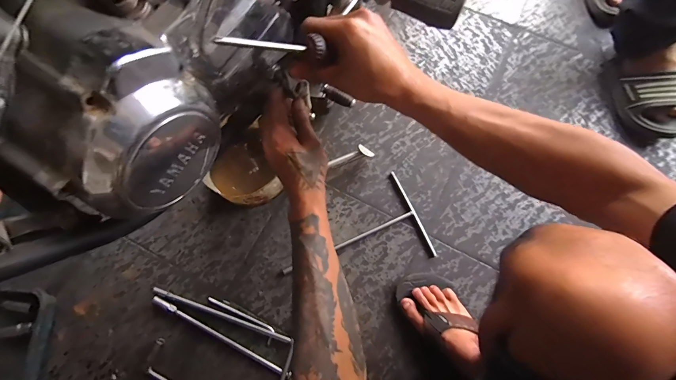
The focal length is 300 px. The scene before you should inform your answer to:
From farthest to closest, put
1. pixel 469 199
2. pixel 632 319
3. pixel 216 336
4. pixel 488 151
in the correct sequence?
pixel 469 199, pixel 216 336, pixel 488 151, pixel 632 319

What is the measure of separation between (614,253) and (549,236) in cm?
4.1

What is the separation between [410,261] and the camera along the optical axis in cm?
61.4

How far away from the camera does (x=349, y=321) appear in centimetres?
32.2

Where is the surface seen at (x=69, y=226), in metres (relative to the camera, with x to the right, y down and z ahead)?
(-0.223, 0.030, 0.253)

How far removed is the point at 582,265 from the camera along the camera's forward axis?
200 millimetres

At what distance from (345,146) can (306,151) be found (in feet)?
1.137

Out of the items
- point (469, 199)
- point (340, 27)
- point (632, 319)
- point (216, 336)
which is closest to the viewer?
point (632, 319)

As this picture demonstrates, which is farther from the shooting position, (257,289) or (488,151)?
(257,289)

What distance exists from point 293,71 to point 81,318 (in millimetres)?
648

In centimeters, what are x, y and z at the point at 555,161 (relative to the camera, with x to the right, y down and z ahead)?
(20.1, -2.6, 28.0)

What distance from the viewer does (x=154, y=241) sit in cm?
63.6

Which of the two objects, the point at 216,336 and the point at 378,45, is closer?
the point at 378,45

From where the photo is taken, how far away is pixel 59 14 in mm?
194

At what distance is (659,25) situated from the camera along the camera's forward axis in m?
0.615

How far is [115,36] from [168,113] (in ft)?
0.182

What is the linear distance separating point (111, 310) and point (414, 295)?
1.935 ft

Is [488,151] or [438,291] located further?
[438,291]

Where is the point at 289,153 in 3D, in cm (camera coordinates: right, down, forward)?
(-5.5, -4.1, 34.1)

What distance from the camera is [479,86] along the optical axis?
72.2cm

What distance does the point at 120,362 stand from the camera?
56.5 cm

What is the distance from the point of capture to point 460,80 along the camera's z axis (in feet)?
2.395

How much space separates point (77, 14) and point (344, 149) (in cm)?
52.0
